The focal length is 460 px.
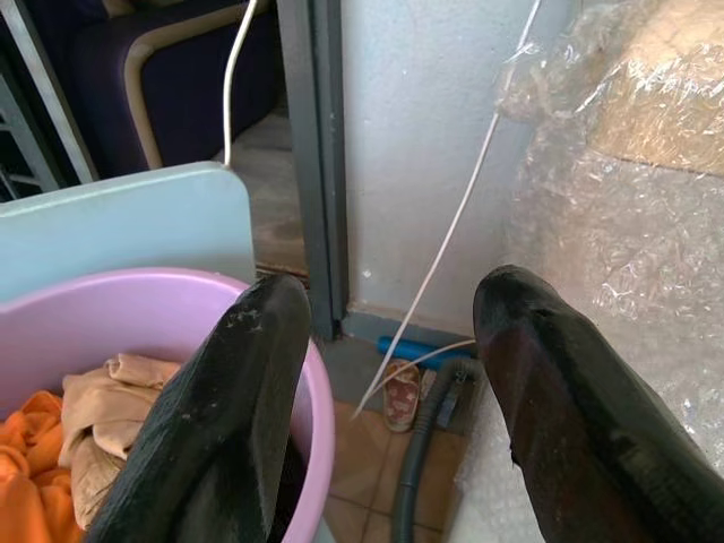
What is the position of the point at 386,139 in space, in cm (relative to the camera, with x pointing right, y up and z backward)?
(4.1, 22.8, -80.7)

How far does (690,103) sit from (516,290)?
0.408ft

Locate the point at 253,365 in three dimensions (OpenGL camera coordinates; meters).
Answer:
(-0.016, -0.014, -0.065)

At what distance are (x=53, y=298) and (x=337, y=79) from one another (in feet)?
1.776

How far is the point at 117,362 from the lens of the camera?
16.26 inches

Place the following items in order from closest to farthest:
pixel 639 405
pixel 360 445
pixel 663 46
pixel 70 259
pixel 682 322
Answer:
1. pixel 639 405
2. pixel 663 46
3. pixel 682 322
4. pixel 70 259
5. pixel 360 445

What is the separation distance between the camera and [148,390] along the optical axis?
1.281 feet

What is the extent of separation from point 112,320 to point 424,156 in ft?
1.851

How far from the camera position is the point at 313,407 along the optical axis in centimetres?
30.0

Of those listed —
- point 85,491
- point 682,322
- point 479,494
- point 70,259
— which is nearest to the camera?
point 682,322

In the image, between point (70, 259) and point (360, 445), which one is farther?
point (360, 445)

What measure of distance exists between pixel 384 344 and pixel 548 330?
93.5 centimetres

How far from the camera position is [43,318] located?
389 mm

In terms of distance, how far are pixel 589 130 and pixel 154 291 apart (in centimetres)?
36.5

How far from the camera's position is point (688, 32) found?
0.505ft

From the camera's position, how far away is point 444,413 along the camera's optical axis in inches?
35.44

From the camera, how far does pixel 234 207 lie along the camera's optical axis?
466mm

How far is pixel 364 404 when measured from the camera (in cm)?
94.4

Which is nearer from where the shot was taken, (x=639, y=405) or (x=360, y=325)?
(x=639, y=405)

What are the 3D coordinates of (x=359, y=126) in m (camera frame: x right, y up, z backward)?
(-0.007, 0.253, -0.810)

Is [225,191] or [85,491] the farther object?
[225,191]

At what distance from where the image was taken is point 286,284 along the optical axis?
0.309 feet
